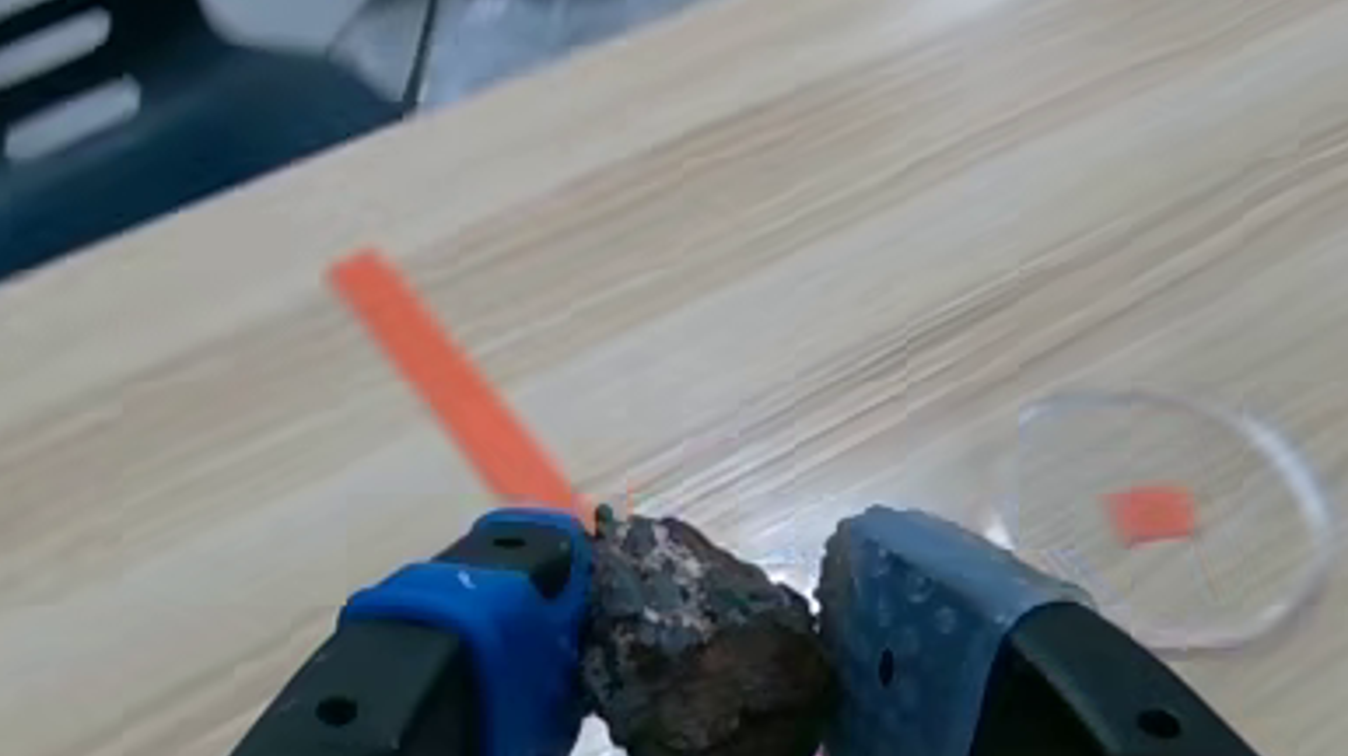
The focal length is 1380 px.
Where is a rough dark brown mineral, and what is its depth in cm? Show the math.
Position in the image: (705, 673)
Endpoints: (589, 608), (814, 750)
Size in pixels = √((814 - 589)² + (750 - 608)²) = 266 px
Physical size ≈ 2.7 cm
Depth = focal length × physical size / size in pixels = 1380 × 2.7 / 266 = 14.0 cm
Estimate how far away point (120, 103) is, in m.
1.127
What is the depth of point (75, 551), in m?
0.402
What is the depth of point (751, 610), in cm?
13.5
